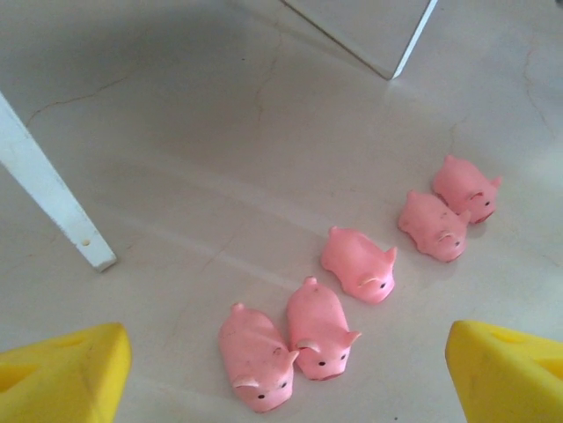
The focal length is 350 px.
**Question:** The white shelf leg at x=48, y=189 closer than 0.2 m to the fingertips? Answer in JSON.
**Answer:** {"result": true}

